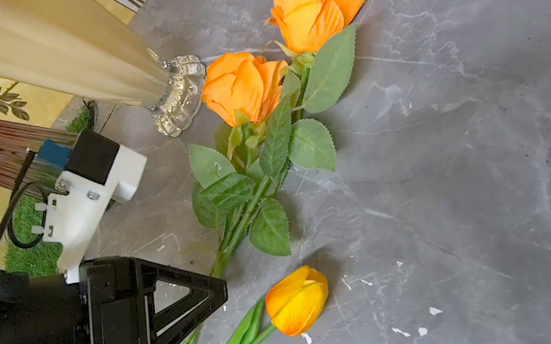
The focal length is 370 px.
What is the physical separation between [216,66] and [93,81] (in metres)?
0.123

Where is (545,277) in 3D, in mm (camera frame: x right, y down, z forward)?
(130, 48, 180)

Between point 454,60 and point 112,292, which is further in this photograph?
point 454,60

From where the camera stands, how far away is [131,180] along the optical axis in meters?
0.248

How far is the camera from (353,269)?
0.793 ft

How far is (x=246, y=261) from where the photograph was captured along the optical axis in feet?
0.994

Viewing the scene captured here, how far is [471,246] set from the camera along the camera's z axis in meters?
0.203

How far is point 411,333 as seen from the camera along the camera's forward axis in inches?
8.24

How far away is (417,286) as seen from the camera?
214 millimetres

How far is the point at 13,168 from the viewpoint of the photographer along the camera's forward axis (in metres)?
0.417

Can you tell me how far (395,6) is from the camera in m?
0.276

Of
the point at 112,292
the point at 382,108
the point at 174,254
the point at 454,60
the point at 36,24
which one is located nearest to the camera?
the point at 112,292

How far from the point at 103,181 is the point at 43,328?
0.087 m

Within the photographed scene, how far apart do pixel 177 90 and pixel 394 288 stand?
0.972 feet

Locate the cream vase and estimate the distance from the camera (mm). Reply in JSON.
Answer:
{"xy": [22, 12], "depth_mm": 279}

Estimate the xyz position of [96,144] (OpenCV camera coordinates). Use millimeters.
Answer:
(-119, -17, 241)

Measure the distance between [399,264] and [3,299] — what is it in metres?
0.226
